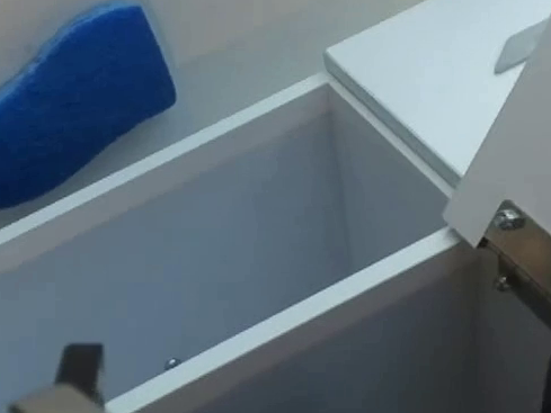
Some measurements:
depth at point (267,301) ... 0.46 metres
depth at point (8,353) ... 0.40 metres
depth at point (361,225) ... 0.43 metres
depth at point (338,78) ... 0.39 metres
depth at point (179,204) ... 0.40 metres
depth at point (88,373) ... 0.14 metres
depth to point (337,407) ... 0.36 metres
